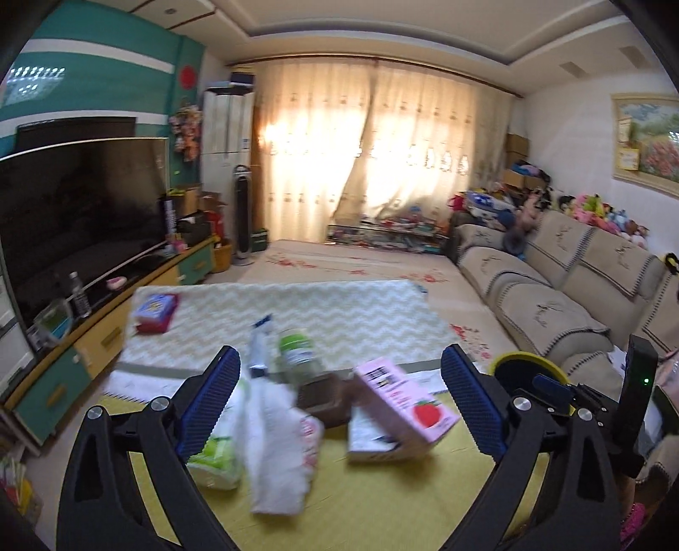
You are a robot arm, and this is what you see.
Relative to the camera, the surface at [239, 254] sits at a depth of 2.4 meters.
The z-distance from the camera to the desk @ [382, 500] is 0.2 meters.
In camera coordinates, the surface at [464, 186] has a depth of 2.6 meters.
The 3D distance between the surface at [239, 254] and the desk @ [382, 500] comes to 2.5 meters.
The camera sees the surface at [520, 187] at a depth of 2.0 meters.
